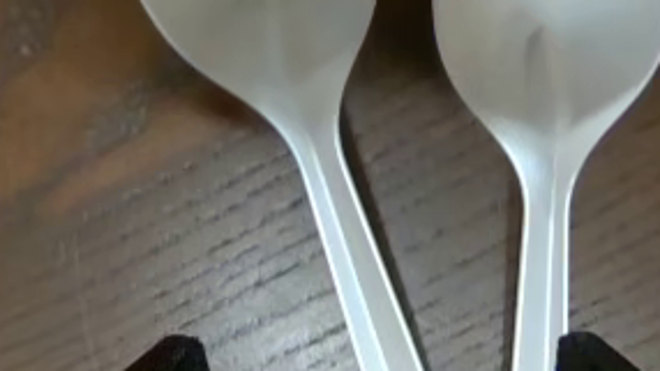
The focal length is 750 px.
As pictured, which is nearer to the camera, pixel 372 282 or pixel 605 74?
pixel 605 74

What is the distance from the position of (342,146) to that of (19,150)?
0.057 meters

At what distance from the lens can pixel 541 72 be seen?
0.385 ft

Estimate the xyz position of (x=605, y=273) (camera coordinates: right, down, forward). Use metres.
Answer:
(0.050, 0.016, 0.136)

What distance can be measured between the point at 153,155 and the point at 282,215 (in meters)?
0.025

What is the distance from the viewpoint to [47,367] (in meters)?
0.149

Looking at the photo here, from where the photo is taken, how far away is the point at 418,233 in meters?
0.135

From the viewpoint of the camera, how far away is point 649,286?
136mm

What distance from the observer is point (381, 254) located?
13.7cm

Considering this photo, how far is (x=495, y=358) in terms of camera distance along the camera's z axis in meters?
0.143

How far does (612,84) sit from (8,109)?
0.102 meters

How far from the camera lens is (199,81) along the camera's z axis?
128mm

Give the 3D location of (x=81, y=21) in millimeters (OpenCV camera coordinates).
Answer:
(-41, -28, 125)

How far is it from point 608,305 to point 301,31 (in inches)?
2.97

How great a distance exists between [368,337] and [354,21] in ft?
0.195

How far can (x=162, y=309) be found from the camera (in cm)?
14.4

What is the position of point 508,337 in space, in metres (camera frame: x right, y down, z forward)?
(0.034, 0.028, 0.142)

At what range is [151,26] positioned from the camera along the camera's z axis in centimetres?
12.5

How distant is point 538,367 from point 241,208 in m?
0.064

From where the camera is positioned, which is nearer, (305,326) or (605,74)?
(605,74)

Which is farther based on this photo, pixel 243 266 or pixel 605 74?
pixel 243 266
